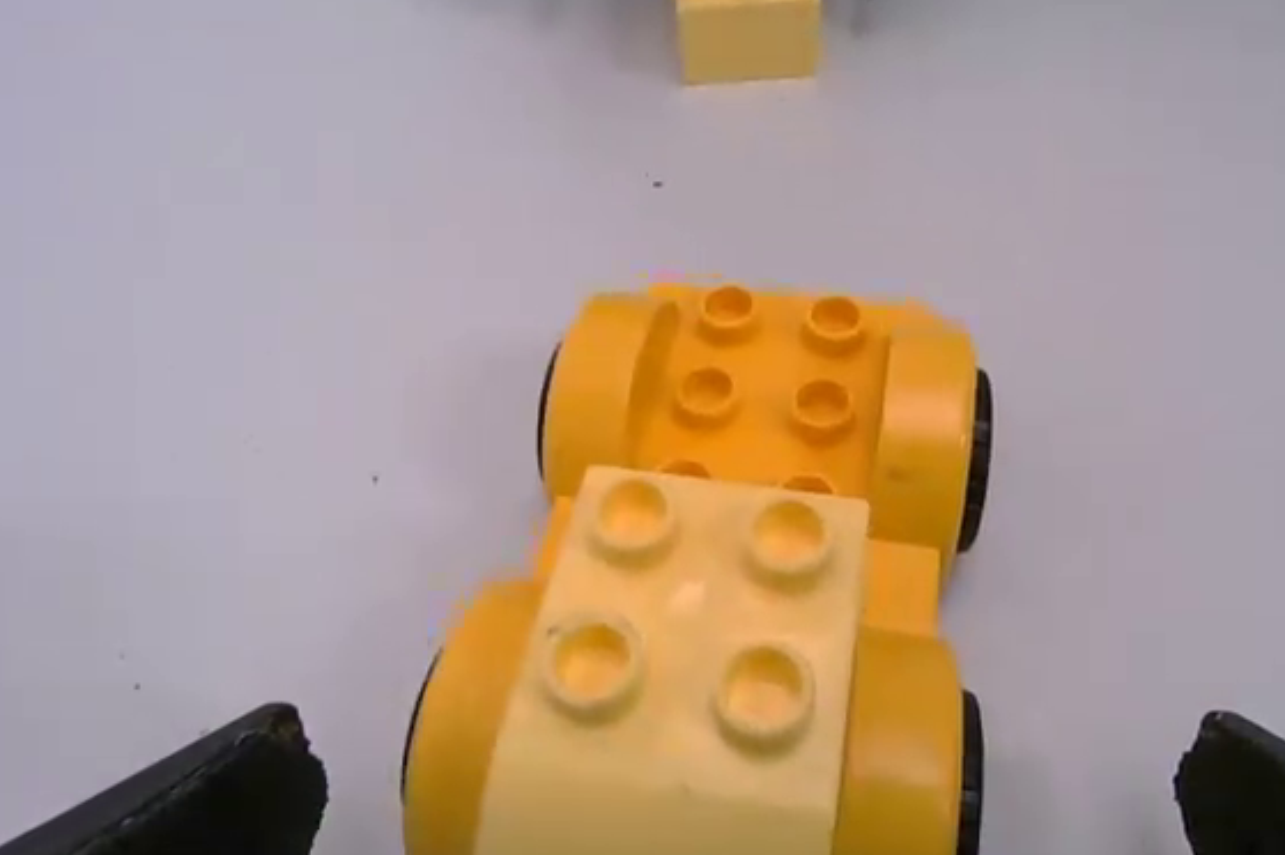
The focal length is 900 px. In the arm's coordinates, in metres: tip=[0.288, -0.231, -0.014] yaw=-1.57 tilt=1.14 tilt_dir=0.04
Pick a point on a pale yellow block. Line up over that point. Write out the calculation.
Pale yellow block: pixel (699, 725)
Going straight down, the gripper lands at: (746, 759)
Error right in the picture ≈ -0.003 m
Error up in the picture ≈ -0.002 m
Picture right, in the arm's axes = (cos(yaw), sin(yaw)) = (cos(-1.57), sin(-1.57)) = (0.001, -1.000)
Picture up, in the arm's axes = (-sin(yaw), cos(yaw)) = (1.000, 0.001)
Move = error right × picture right + error up × picture up = -0.003 × (0.001, -1.000) + (-0.002) × (1.000, 0.001) = (-0.002, 0.003) m
New position = tip + move = (0.288, -0.231) + (-0.002, 0.003) = (0.286, -0.228) m
Length of the move = √((-0.002)² + 0.003²) = 0.004 m
Lined up before moving (within 0.02 m)? 0.004 < 0.02, so yes
